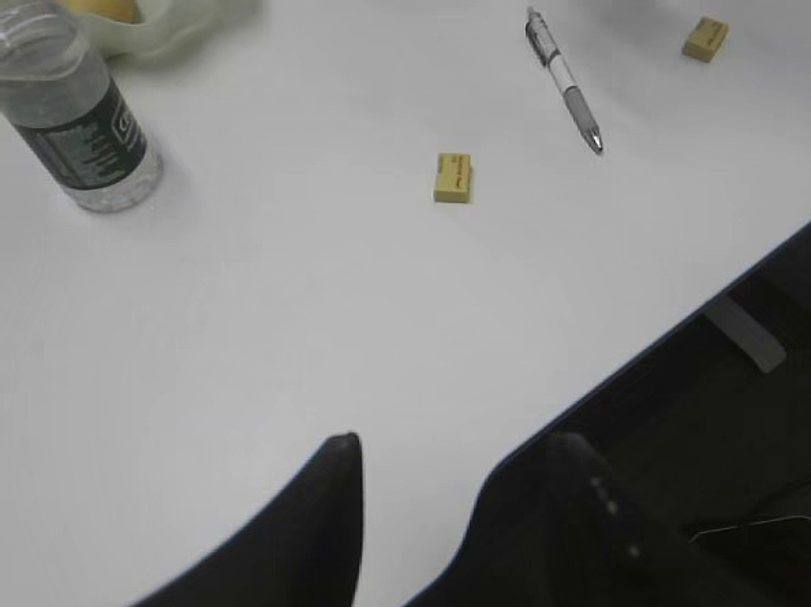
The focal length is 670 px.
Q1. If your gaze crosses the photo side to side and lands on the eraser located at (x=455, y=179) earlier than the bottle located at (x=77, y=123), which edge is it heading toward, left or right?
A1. left

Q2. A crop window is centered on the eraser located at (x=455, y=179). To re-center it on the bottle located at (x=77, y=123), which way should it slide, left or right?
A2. left

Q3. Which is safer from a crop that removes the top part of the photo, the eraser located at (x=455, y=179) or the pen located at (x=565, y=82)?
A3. the eraser

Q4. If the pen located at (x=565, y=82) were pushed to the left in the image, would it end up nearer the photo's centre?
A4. yes

